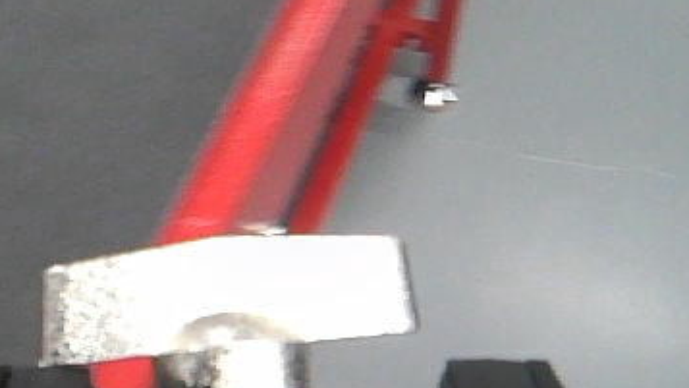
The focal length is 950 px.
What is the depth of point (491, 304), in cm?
158.5
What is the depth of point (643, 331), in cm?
155.0
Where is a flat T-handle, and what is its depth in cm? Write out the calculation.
Location: (226, 300)
Opposite edges: (43, 333), (414, 305)
Size in the image = √((414 − 43)² + (333 − 305)²) = 372 px
Real size ≈ 5.1 cm
Depth = focal length × real size ÷ size in the image = 950 × 5.1 ÷ 372 = 13.0 cm
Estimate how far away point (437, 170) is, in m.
1.749
